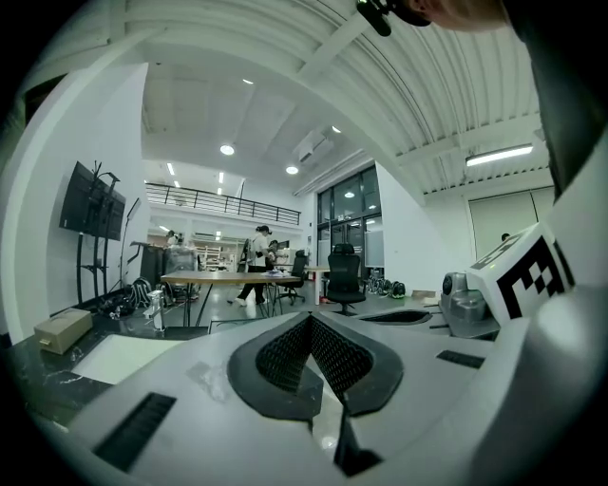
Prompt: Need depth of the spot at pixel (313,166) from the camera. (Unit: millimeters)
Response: 6147

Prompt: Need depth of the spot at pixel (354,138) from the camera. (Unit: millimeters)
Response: 1477

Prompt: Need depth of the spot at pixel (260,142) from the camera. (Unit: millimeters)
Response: 4837

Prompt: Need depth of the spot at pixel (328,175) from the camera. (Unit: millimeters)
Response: 5749

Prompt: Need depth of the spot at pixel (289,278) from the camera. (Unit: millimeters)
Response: 1167

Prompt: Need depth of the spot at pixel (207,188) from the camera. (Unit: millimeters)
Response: 6423

